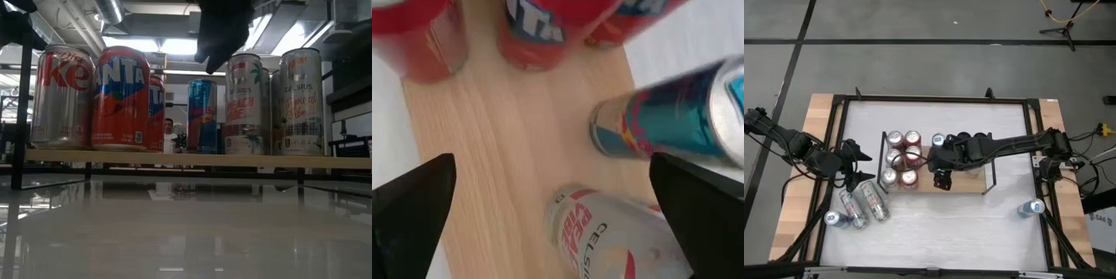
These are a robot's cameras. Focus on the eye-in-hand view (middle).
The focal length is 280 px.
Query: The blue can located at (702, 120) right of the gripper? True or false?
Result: True
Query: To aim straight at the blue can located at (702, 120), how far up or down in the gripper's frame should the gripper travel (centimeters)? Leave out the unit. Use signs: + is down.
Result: -1.5
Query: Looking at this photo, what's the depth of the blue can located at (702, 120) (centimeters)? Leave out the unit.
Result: 12.1
